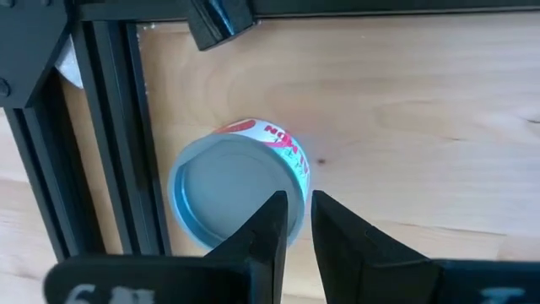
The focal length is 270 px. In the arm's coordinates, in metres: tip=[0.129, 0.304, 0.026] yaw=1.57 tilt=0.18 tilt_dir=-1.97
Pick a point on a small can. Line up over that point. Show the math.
Small can: pixel (245, 163)
Going straight down, the gripper lands at: (299, 195)
Gap right in the picture ≈ -0.024 m
Gap up in the picture ≈ 0.012 m
Picture right, in the arm's axes = (cos(yaw), sin(yaw)) = (cos(1.57), sin(1.57)) = (0.001, 1.000)
Picture up, in the arm's axes = (-sin(yaw), cos(yaw)) = (-1.000, 0.001)
Move = gap right × picture right + gap up × picture up = -0.024 × (0.001, 1.000) + 0.012 × (-1.000, 0.001) = (-0.012, -0.024) m
New position = tip + move = (0.129, 0.304) + (-0.012, -0.024) = (0.117, 0.280) m
Length of the move = √((-0.012)² + (-0.024)²) = 0.027 m
Lined up already (within 0.02 m)? 0.027 ≥ 0.02, so no
